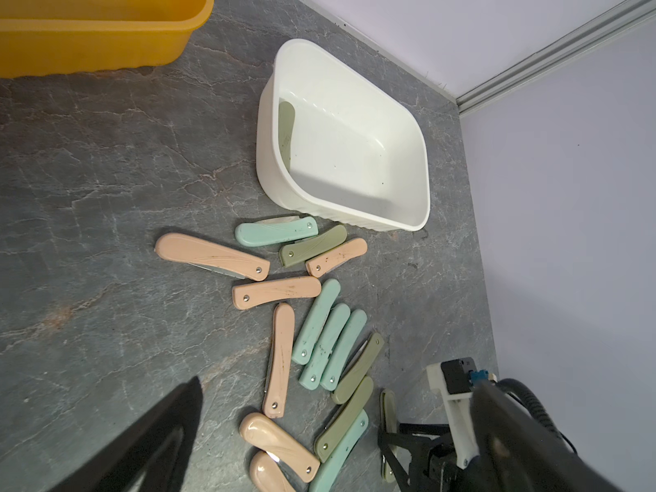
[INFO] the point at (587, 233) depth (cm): 53.5
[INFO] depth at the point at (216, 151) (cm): 27.2
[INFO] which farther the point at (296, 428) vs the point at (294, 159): point at (294, 159)
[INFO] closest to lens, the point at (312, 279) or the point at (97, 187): point at (97, 187)
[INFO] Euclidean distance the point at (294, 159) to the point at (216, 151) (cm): 9.2
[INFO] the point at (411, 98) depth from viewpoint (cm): 52.6
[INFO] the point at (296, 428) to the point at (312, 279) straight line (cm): 14.3
